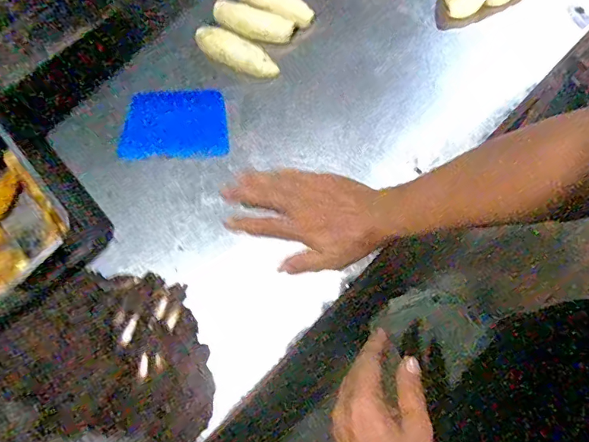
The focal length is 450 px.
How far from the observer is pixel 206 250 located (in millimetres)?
499

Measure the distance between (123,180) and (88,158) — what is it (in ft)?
0.17

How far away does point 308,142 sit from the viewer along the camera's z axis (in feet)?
1.72

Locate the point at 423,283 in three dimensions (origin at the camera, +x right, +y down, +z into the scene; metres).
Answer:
(0.109, 0.053, 0.377)

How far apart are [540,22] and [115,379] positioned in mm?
626

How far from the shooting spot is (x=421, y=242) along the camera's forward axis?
1.264ft

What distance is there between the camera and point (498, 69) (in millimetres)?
524

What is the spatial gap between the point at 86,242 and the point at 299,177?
24.7 centimetres

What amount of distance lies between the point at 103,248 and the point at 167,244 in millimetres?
70

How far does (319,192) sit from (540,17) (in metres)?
0.37

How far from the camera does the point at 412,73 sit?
53.6 cm

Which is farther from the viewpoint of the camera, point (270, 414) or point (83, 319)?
point (83, 319)

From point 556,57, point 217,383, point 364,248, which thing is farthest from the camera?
point 556,57

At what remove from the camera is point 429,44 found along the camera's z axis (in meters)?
0.55

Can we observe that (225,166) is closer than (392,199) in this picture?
No

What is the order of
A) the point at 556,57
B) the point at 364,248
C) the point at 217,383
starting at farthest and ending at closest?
the point at 556,57 > the point at 217,383 > the point at 364,248

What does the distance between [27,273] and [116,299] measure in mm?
96

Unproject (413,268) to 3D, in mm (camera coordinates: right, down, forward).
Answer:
(103, 41, 386)

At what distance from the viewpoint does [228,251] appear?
49.8 centimetres

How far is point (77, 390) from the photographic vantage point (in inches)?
17.59

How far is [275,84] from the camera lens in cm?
54.9

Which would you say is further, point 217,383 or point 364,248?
point 217,383

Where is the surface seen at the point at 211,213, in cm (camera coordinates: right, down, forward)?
(-9.2, -0.8, 51.0)
